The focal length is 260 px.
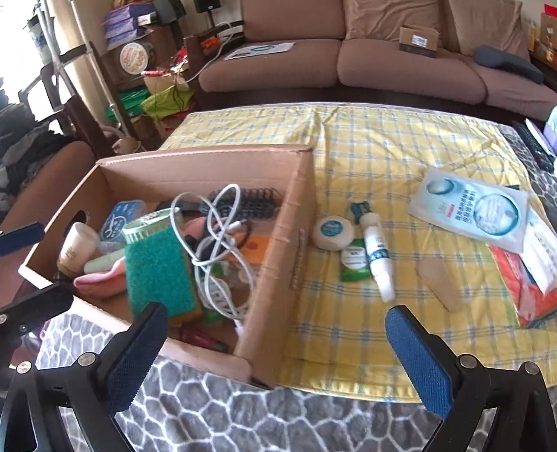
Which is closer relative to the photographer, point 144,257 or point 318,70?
point 144,257

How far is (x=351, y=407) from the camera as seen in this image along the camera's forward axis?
0.183 meters

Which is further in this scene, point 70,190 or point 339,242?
point 70,190

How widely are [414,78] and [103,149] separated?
3.954 feet

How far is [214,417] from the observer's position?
0.628ft

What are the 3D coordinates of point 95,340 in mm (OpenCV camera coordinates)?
(-236, 147, 253)

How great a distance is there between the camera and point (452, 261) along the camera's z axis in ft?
0.840

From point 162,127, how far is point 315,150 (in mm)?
1282

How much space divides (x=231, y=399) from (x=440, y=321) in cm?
21.8

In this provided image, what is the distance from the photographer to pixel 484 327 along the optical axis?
196mm

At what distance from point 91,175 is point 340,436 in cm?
48.7

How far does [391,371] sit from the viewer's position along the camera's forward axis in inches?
7.73

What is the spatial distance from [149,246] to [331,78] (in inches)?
37.34

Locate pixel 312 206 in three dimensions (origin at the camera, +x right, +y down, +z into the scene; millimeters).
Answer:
(36, -21, 280)

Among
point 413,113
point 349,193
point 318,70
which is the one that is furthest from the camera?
point 318,70

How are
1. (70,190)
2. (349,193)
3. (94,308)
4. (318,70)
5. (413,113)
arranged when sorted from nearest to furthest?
(94,308) → (349,193) → (413,113) → (70,190) → (318,70)

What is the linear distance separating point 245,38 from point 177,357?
5.535 ft

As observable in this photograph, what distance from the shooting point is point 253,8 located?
1.164 metres

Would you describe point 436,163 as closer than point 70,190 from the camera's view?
Yes

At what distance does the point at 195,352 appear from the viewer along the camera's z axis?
147mm

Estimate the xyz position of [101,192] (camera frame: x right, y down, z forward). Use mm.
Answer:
(-308, -59, 379)

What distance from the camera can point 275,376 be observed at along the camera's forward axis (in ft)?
0.649

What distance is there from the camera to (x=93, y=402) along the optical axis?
0.142ft
